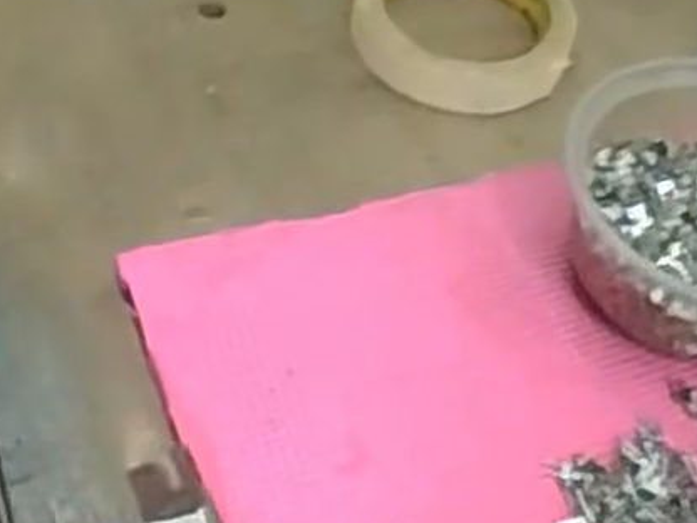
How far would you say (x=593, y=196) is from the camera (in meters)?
0.46

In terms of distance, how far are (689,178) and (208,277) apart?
185 millimetres

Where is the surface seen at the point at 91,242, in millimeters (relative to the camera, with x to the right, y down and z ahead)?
(-99, -7, 470)

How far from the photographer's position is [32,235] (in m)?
0.47

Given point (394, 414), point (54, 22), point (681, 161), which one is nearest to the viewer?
point (394, 414)

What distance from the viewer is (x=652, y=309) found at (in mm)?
441

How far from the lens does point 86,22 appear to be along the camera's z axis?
1.775 feet

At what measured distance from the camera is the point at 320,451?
0.42 meters

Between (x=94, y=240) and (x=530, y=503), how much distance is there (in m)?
0.19

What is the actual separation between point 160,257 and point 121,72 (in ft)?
0.35

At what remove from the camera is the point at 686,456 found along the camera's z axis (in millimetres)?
438

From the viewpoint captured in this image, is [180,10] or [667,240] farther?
[180,10]

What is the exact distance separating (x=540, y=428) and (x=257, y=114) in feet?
0.58

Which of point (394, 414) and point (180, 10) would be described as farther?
point (180, 10)

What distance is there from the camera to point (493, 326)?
1.533 ft

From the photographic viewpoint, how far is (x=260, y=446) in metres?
0.42

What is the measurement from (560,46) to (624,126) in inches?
3.05

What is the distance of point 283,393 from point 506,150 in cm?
16.5

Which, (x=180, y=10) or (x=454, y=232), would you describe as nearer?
(x=454, y=232)

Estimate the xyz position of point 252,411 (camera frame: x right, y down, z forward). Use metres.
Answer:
(-0.033, 0.051, 0.428)

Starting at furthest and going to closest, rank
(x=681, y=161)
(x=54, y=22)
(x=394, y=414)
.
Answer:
1. (x=54, y=22)
2. (x=681, y=161)
3. (x=394, y=414)

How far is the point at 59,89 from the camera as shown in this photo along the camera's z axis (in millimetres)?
519

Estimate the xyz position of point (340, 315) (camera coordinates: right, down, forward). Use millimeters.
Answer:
(-3, 20, 456)
